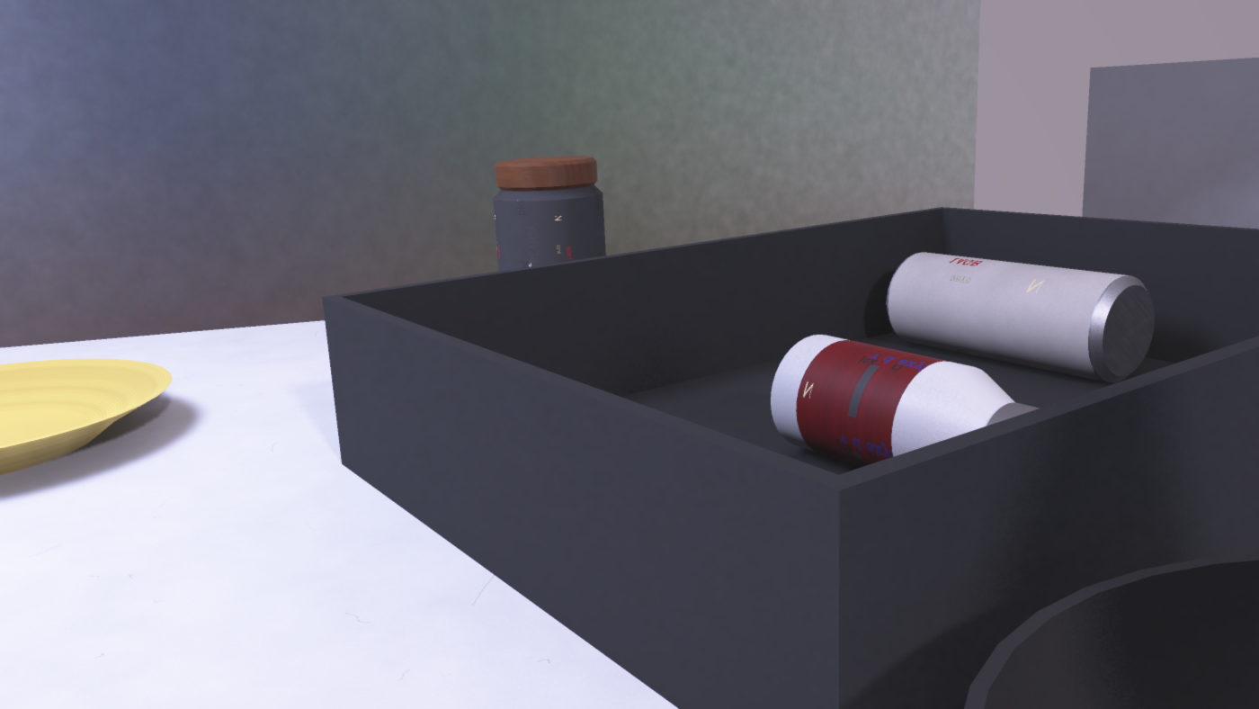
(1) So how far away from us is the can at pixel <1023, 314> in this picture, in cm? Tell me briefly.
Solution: Depth: 52.7 centimeters.
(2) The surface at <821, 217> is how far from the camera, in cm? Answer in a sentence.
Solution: It's roughly 446.0 centimeters from the lens.
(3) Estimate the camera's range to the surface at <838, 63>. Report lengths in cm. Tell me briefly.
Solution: 438.2 centimeters or so.
